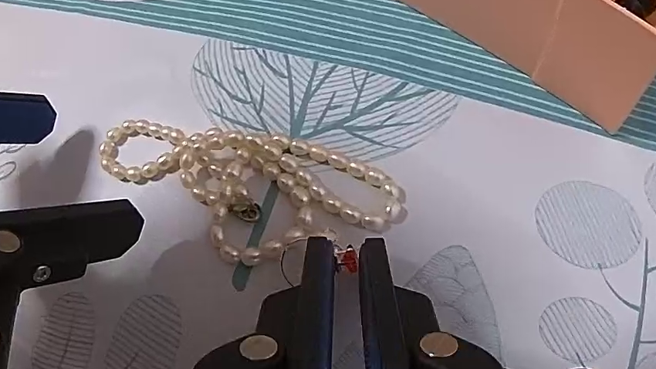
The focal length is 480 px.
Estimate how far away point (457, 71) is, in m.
0.166
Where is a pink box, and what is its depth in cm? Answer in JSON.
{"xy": [566, 35], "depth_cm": 13.5}
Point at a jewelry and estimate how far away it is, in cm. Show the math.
Position in the image: (214, 164)
Endpoints: (244, 264), (258, 134)
Apparent size = √((258 - 244)² + (264 - 134)²) = 131 px
Physical size ≈ 4.1 cm
Depth = focal length · physical size / apparent size = 480 · 4.1 / 131 = 15.0 cm
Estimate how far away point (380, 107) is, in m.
0.161
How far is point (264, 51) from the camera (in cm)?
17.9
